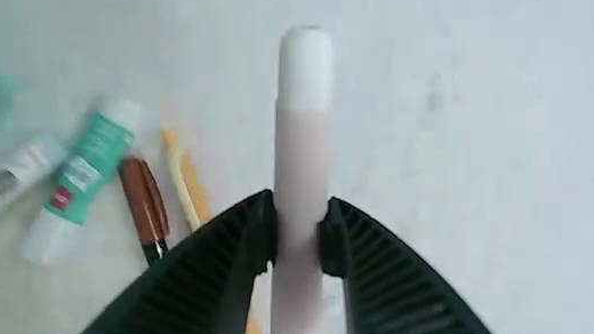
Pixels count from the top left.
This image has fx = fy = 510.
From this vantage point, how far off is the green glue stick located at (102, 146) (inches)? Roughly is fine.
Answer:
9
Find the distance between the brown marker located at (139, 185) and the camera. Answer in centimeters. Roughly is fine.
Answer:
25
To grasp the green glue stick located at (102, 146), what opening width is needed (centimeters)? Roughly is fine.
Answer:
2
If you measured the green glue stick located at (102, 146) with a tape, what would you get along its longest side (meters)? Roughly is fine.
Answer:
0.08
